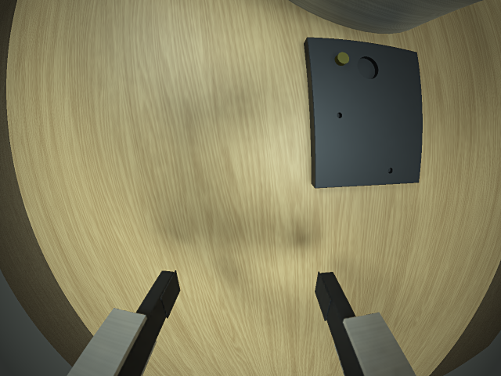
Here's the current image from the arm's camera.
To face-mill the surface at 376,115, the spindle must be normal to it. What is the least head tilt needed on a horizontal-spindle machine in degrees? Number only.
90
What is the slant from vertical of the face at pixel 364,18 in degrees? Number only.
3
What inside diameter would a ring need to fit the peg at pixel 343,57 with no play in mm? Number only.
8
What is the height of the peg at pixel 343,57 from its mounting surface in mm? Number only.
7
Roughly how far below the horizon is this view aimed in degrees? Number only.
73
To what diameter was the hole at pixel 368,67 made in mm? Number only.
17
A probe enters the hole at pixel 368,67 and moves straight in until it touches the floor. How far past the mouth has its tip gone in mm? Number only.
5
